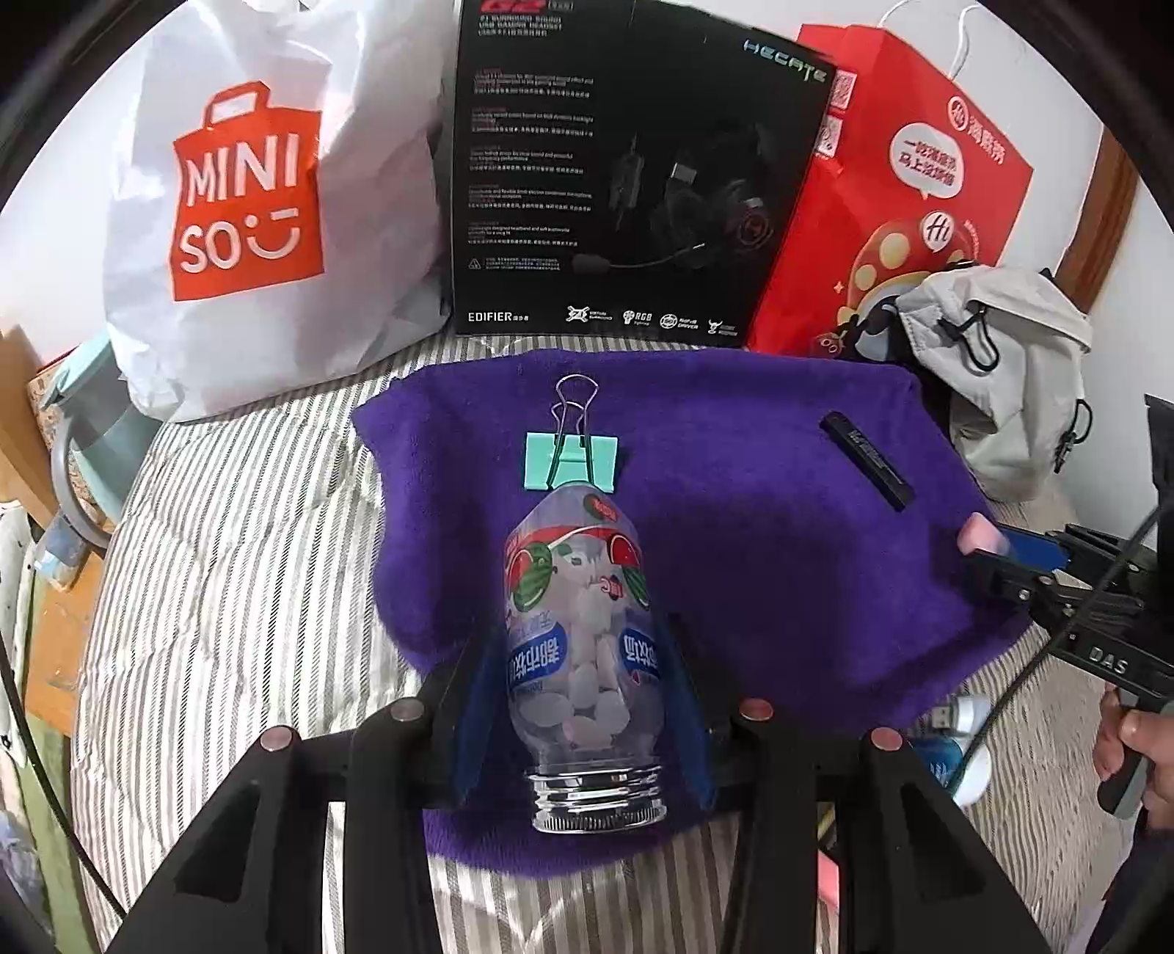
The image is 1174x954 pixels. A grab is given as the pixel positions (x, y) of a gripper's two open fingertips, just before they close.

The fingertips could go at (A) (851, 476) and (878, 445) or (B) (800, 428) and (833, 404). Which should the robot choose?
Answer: A

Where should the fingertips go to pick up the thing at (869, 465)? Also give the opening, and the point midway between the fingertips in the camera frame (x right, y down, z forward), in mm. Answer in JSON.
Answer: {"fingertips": [[840, 473], [887, 450]], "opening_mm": 62, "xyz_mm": [183, -31, 247]}

